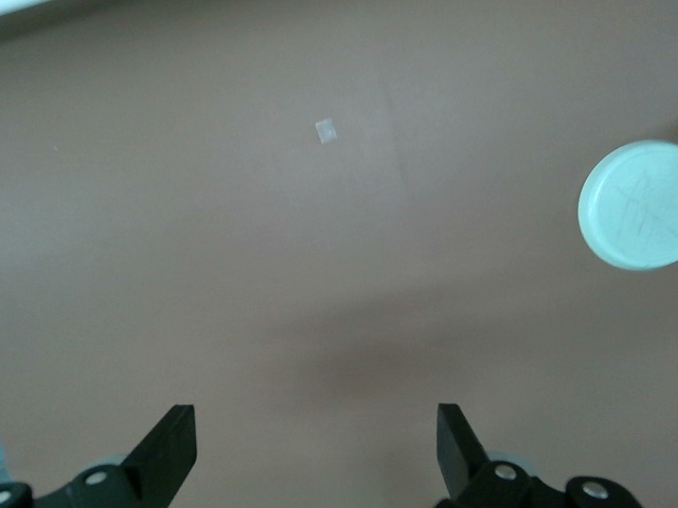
Input: distance from camera to the spot at 261,29, in centimeters?
Output: 56.5
Input: please estimate depth for the green plate located at 635,206
[centimeters]
Output: 55.3
Input: What is the distance between the spot at 602,460 and the green plate located at 635,206, measured point to point, in centimeters?
Output: 38.2
